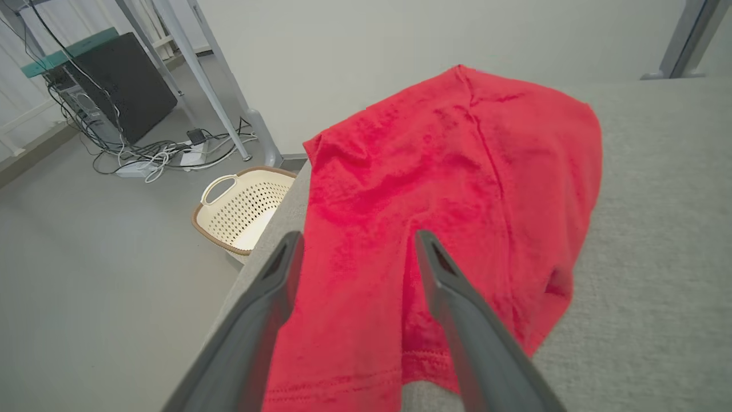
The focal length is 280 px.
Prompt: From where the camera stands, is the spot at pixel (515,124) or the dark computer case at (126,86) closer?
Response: The spot at pixel (515,124), I think.

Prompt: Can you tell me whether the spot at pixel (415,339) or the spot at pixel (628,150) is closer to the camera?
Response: It looks like the spot at pixel (415,339) is nearer.

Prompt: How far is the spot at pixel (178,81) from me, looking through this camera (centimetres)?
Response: 222.8 centimetres or so.

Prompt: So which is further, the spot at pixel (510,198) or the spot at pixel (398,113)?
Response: the spot at pixel (398,113)

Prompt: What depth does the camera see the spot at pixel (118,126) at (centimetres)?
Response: 141.8 centimetres from the camera.

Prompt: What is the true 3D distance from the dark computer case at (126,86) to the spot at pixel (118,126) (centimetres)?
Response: 24.7 centimetres

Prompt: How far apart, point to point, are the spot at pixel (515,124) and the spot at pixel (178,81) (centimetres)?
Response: It's about 282.0 centimetres.

